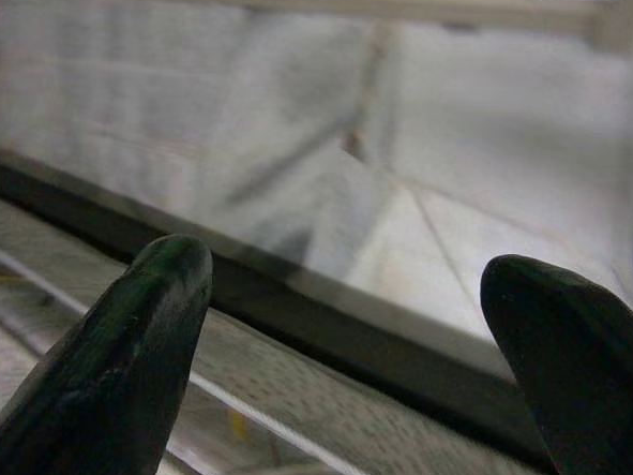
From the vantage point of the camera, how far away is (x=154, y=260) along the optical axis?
8.1 centimetres

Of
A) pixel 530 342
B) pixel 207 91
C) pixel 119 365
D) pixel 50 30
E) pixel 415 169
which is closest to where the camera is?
pixel 119 365

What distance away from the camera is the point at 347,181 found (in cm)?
68.8

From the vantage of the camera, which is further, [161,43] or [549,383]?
[161,43]

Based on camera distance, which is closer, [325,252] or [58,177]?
[325,252]

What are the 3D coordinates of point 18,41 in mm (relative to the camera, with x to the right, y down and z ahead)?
(-722, -476, 1062)

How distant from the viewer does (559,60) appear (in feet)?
1.812

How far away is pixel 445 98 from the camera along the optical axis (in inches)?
24.65

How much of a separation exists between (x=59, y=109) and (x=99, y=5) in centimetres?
25.0

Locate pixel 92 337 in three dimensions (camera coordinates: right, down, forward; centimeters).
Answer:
(-3.2, 1.4, 6.2)

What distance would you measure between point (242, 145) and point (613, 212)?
58.6cm

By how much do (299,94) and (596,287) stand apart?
713 mm

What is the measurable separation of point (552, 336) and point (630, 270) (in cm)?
55.6

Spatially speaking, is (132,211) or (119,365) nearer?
(119,365)

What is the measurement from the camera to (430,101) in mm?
636

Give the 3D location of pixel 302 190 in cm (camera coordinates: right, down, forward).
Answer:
(-2.4, -7.9, 72.9)

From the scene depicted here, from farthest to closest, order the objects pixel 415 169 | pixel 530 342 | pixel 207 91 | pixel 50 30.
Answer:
pixel 50 30
pixel 207 91
pixel 415 169
pixel 530 342

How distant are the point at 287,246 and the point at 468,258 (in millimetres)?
295

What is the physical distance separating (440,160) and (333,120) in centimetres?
18.2

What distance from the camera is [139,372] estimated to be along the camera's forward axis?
0.065 m

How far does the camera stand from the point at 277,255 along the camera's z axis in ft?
2.449

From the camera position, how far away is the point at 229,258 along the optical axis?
2.639 ft

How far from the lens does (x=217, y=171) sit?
825mm
